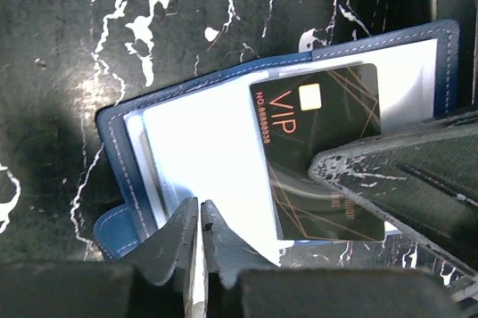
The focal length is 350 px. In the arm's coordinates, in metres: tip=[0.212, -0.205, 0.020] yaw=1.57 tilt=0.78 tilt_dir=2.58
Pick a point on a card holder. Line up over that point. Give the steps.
Card holder: at (127, 224)
Spot straight below the gripper: (183, 197)
Gap right in the image ~ -0.027 m
Gap up in the image ~ -0.008 m
Image right, in the arm's axes = (cos(yaw), sin(yaw)) = (cos(1.57), sin(1.57)) = (0.001, 1.000)
Image up, in the arm's axes = (-sin(yaw), cos(yaw)) = (-1.000, 0.001)
Move = gap right * image right + gap up * image up = -0.027 * (0.001, 1.000) + (-0.008) * (-1.000, 0.001) = (0.008, -0.027) m
Goal = tip + move = (0.212, -0.205) + (0.008, -0.027) = (0.220, -0.232) m
Length of the move = sqrt(0.008**2 + (-0.027)**2) = 0.028 m
Lined up before moving (within 0.02 m)? 0.028 >= 0.02, so no
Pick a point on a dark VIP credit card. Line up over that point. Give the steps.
Dark VIP credit card: at (318, 111)
Spot straight below the gripper: (183, 197)
Gap right in the image ~ 0.052 m
Gap up in the image ~ 0.040 m
Image right, in the arm's axes = (cos(yaw), sin(yaw)) = (cos(1.57), sin(1.57)) = (0.001, 1.000)
Image up, in the arm's axes = (-sin(yaw), cos(yaw)) = (-1.000, 0.001)
Move = gap right * image right + gap up * image up = 0.052 * (0.001, 1.000) + 0.040 * (-1.000, 0.001) = (-0.040, 0.052) m
Goal = tip + move = (0.212, -0.205) + (-0.040, 0.052) = (0.172, -0.153) m
Length of the move = sqrt((-0.040)**2 + 0.052**2) = 0.066 m
Lined up before moving (within 0.02 m)? 0.066 >= 0.02, so no
